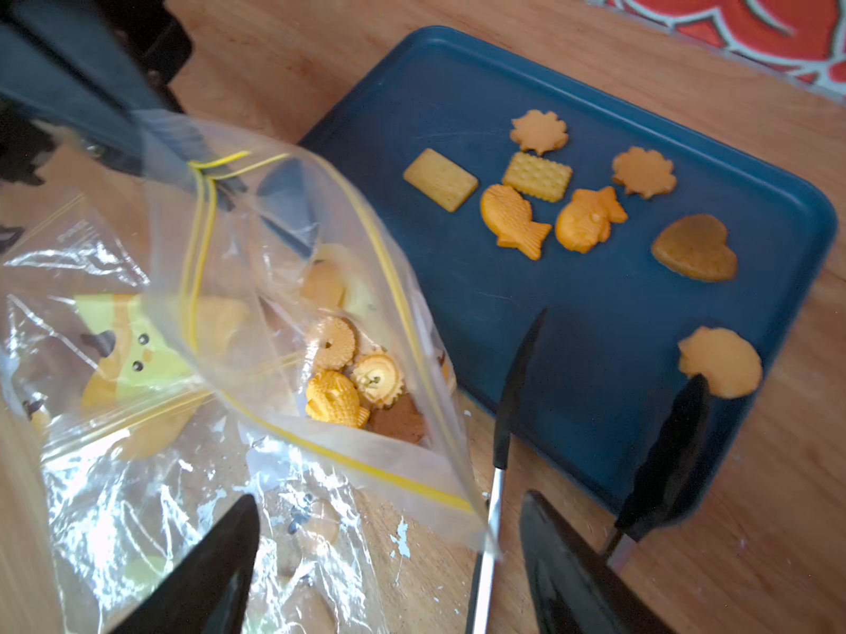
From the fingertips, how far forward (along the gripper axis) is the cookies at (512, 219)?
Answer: 8.2 inches
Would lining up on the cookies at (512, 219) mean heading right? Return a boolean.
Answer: true
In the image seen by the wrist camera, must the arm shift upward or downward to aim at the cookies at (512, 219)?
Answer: up
